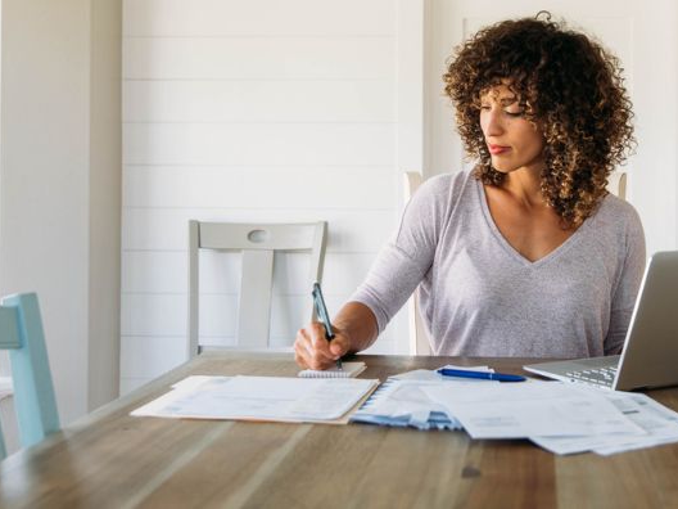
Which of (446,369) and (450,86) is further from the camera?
(450,86)

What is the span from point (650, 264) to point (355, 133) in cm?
208

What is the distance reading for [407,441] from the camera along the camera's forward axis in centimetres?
116

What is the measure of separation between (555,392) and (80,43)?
225 cm

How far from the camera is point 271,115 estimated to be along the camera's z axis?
3.36m

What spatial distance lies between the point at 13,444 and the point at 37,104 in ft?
3.14

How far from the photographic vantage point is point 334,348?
1612 mm

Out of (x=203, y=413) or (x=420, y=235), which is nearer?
(x=203, y=413)

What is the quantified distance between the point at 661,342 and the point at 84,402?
2.26 meters

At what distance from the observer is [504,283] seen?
1939mm

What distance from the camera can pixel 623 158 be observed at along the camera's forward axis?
2.27 meters

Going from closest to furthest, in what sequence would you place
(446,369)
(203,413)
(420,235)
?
1. (203,413)
2. (446,369)
3. (420,235)

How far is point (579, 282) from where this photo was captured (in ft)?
6.32

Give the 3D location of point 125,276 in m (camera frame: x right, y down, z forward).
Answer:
(-0.65, 0.07, 3.44)

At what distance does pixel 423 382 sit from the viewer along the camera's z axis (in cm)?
145

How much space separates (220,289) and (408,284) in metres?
1.48

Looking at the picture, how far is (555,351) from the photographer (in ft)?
6.36

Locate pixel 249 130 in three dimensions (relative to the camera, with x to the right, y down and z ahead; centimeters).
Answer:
(-27, -37, 337)

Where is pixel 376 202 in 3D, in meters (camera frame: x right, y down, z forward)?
(0.11, -0.16, 3.31)

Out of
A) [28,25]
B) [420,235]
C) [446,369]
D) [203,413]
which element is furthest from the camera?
[28,25]

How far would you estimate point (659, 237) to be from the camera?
328 cm

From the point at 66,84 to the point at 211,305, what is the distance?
0.77 meters
